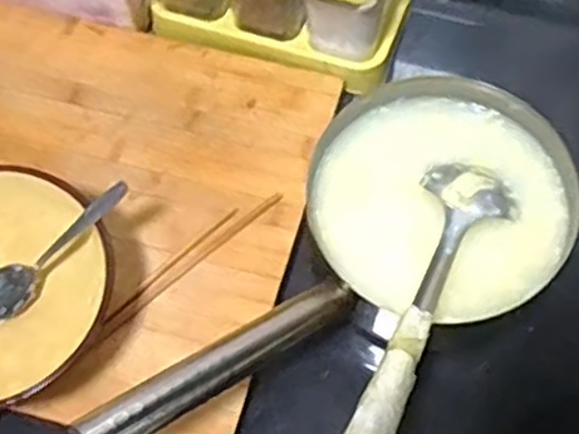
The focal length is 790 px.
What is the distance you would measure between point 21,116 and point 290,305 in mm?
305

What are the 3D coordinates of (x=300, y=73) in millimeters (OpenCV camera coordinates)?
(10, -120, 678)

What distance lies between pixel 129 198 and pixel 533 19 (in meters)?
0.399

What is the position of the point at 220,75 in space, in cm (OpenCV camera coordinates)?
(-5.8, -11.8, 68.3)

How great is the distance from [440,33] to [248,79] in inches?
7.14

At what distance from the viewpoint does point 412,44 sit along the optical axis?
2.333ft

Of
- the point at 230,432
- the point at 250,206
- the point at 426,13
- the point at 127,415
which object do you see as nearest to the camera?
the point at 127,415

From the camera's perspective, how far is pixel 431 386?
0.590 meters

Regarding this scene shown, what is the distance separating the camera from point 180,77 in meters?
0.686

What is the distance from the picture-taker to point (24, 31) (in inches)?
27.79

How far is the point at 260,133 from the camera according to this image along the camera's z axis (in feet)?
2.170

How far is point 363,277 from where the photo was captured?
22.46 inches

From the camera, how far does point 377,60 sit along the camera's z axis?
67.6cm

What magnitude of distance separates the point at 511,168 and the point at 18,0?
440mm

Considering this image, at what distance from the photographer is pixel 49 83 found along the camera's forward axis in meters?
0.696

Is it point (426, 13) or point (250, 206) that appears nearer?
point (250, 206)

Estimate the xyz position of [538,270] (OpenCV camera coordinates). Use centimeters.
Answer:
(18.2, 3.9, 56.9)

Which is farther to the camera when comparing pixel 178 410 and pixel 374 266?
pixel 374 266

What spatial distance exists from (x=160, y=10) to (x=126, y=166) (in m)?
0.149

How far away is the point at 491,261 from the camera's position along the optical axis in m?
0.572

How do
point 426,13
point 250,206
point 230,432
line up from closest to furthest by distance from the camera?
1. point 230,432
2. point 250,206
3. point 426,13

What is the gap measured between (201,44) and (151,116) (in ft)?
0.261

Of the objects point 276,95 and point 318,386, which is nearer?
point 318,386
